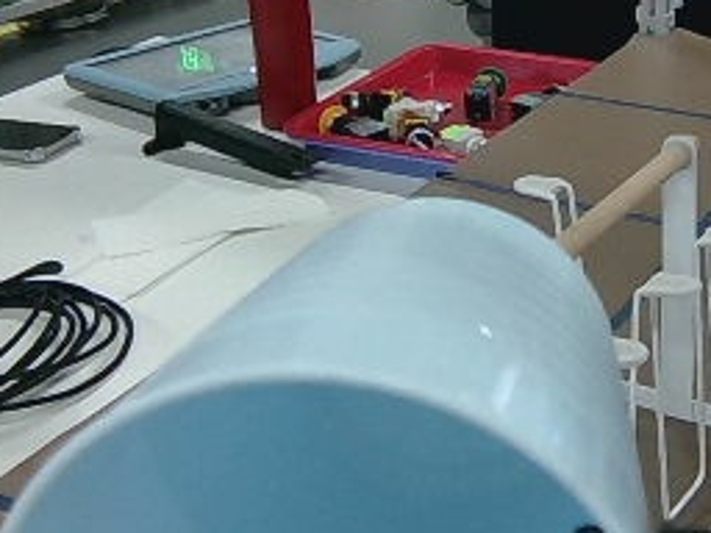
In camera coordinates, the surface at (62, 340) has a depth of 1034 mm.
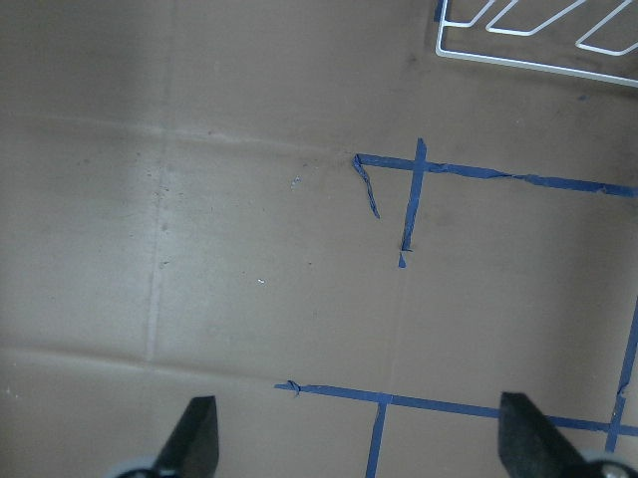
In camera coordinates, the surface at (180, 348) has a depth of 483 mm.
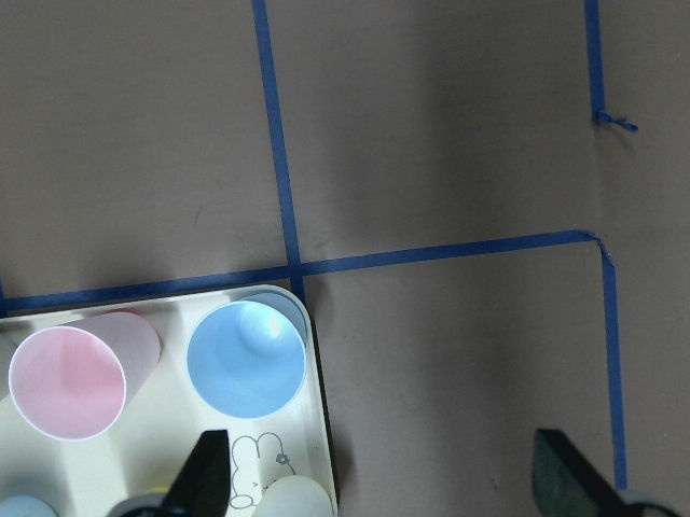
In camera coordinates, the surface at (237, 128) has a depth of 375 mm.
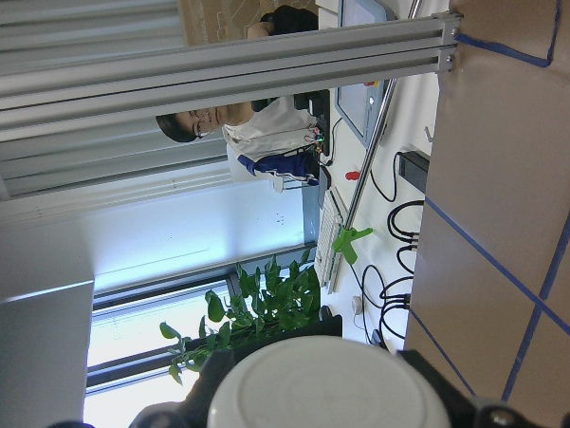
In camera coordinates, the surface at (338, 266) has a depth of 1417 mm.
